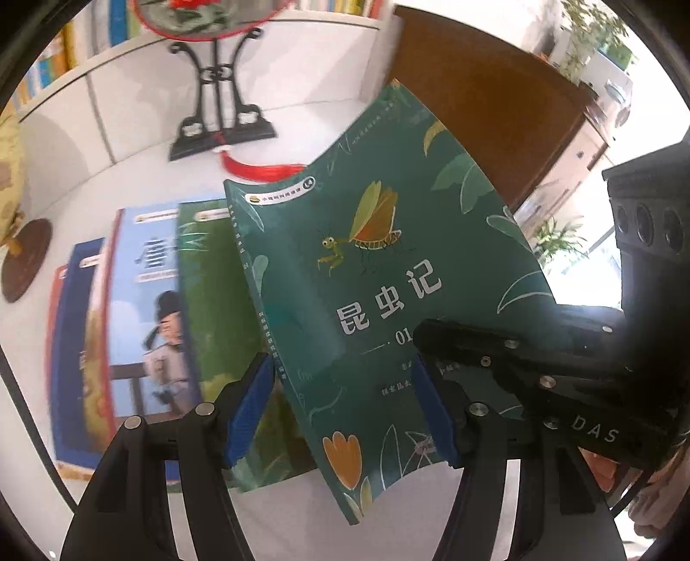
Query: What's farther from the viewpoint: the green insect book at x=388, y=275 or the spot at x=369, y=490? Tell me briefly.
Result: The green insect book at x=388, y=275.
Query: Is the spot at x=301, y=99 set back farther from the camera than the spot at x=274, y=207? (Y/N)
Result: Y
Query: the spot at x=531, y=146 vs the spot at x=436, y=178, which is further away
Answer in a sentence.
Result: That's the spot at x=531, y=146.
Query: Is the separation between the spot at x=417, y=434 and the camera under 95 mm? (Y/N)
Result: N
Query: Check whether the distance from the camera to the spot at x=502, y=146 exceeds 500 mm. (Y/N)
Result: N
